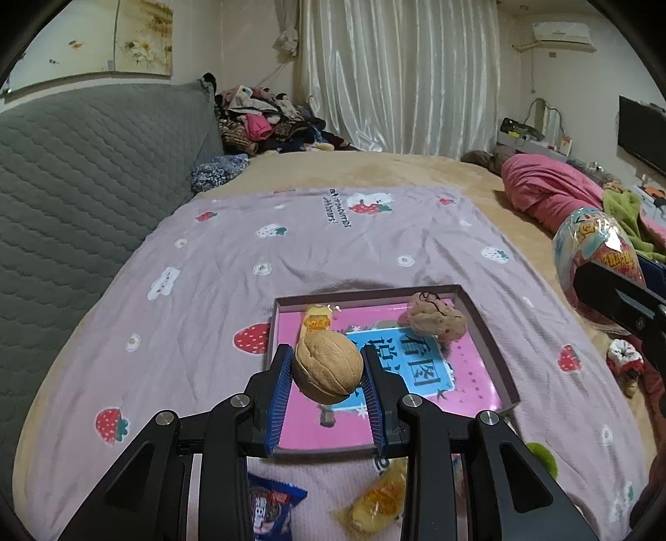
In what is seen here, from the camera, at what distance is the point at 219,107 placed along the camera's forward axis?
1.395m

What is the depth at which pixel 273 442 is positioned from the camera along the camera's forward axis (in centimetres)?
7.1

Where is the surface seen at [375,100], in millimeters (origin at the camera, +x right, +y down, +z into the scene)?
(431, -1704, 1909)

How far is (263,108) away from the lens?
1436 mm

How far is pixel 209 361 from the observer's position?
1.063ft

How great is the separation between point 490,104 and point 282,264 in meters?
3.135

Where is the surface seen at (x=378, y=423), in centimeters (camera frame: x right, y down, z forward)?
(1.6, 4.5, 7.4)

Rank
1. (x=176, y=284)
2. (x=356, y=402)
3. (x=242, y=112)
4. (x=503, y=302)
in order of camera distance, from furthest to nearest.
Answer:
(x=242, y=112)
(x=176, y=284)
(x=503, y=302)
(x=356, y=402)

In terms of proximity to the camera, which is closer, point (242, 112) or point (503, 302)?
point (503, 302)

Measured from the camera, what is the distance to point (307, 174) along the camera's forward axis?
3.295ft

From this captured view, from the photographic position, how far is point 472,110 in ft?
6.593

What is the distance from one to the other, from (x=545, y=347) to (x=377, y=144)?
2253 mm

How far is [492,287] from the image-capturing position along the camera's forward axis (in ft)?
1.389

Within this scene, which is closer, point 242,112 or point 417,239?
point 417,239

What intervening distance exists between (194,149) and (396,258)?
3.605 feet

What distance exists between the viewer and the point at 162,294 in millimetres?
420

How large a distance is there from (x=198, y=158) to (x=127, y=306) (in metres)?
0.949

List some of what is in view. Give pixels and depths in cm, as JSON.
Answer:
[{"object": "walnut", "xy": [328, 368], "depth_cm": 10.1}, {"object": "tray", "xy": [474, 376], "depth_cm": 29.4}, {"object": "yellow snack", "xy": [377, 502], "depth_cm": 17.3}, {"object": "blanket", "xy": [233, 266], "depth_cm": 48.1}, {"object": "small yellow packet", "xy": [316, 318], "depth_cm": 35.4}]
